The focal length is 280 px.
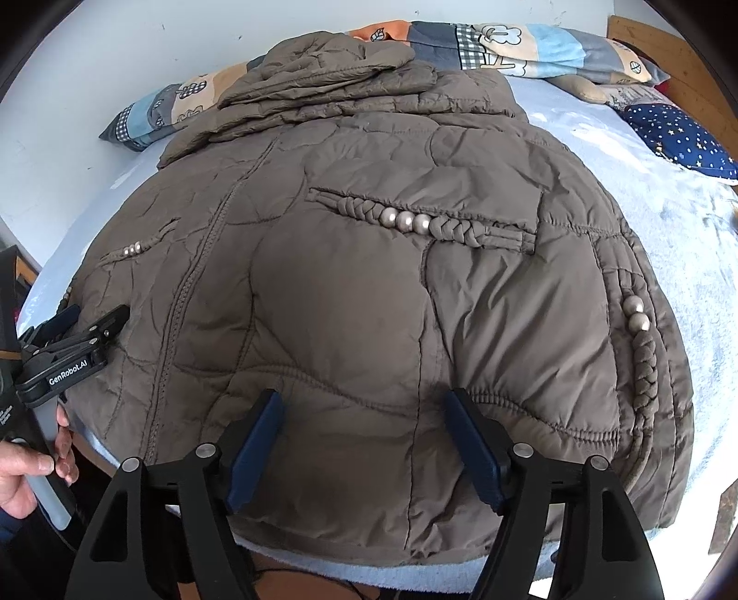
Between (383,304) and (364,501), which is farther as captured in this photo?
(383,304)

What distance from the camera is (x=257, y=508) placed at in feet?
0.308

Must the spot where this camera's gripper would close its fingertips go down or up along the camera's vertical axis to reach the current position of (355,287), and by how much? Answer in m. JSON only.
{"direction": "up", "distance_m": 0.050}

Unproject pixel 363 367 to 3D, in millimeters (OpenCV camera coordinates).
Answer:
(0, 20, 111)

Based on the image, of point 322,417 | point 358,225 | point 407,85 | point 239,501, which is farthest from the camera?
point 407,85

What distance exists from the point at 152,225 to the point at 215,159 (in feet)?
0.351

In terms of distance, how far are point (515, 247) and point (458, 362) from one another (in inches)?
2.47

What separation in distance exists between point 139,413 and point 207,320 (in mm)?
76

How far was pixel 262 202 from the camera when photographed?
0.570 ft

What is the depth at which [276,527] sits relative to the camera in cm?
9.1

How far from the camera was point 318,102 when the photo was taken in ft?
0.818

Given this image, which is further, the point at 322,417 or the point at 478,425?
the point at 322,417

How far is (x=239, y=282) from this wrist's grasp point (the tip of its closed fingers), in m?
0.090

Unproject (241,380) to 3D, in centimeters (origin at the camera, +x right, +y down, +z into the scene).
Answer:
(-5.6, 2.9, 12.0)

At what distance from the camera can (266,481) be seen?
0.098 m

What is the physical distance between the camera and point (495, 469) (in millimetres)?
64

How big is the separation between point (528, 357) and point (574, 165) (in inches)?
5.76

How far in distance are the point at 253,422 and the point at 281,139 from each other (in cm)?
27.0

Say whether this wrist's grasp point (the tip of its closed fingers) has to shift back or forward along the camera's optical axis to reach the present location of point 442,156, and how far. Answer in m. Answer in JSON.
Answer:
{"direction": "forward", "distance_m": 0.032}

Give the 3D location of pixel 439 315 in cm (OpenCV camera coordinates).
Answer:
(3.2, -0.1, 11.6)

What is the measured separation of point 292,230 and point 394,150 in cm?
9.7

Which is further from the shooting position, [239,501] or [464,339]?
[464,339]

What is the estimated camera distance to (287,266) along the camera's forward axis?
0.460ft

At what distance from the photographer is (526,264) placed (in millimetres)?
113

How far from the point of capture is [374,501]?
90 mm

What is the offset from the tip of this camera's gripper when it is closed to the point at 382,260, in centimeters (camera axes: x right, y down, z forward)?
(0.8, -6.4, 0.3)

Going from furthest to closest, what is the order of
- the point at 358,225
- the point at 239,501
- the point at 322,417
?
the point at 358,225 > the point at 322,417 > the point at 239,501
